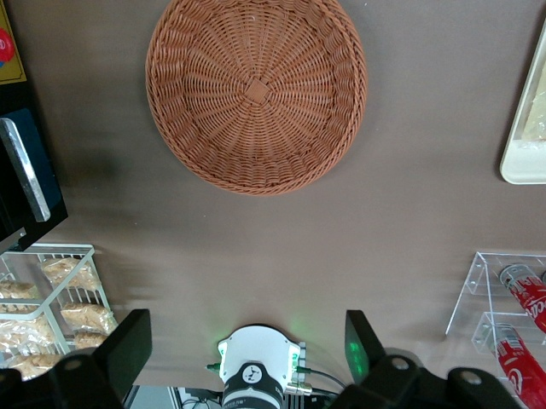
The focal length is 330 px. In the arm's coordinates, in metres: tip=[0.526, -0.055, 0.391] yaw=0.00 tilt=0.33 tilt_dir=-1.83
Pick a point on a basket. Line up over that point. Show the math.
Basket: pixel (256, 89)
Spot straight below the gripper: (286, 126)
Gap right in the picture ≈ -0.043 m
Gap up in the picture ≈ 0.053 m
Picture right, in the arm's axes = (cos(yaw), sin(yaw)) = (cos(0.00), sin(0.00)) = (1.000, 0.000)
Picture up, in the arm's axes = (-sin(yaw), cos(yaw)) = (0.000, 1.000)
Move = gap right · picture right + gap up · picture up = -0.043 · (1.000, 0.000) + 0.053 · (0.000, 1.000) = (-0.043, 0.053) m
Goal = tip + move = (0.526, -0.055) + (-0.043, 0.053) = (0.483, -0.002) m
Distance to move = √((-0.043)² + 0.053²) = 0.068 m
Lined up to begin with (within 0.02 m)? 0.068 ≥ 0.02, so no
